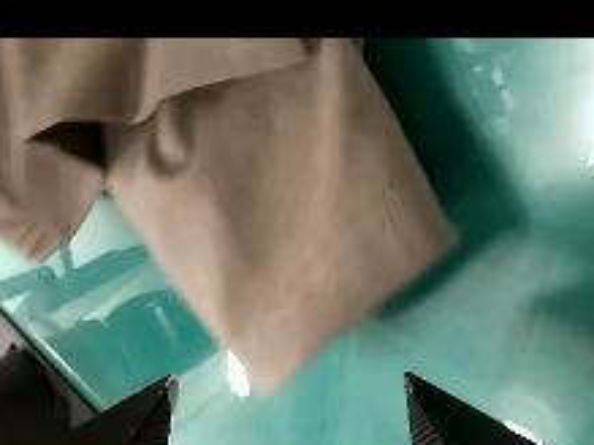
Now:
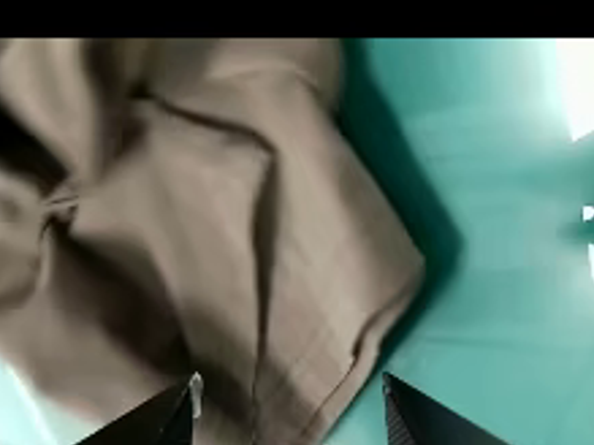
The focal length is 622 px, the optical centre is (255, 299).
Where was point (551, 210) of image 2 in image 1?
out of view
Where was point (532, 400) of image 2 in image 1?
out of view
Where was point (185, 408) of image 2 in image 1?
on the gripper
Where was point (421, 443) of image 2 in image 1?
on the gripper
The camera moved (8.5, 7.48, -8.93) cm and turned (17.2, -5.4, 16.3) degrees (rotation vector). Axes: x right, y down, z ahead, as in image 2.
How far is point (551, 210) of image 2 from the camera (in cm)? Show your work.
Match in image 1: out of view, so can't triangulate
Estimated depth ≈ 15.7 cm
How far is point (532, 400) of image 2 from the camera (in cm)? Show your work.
Match in image 1: out of view, so can't triangulate
Estimated depth ≈ 18.4 cm
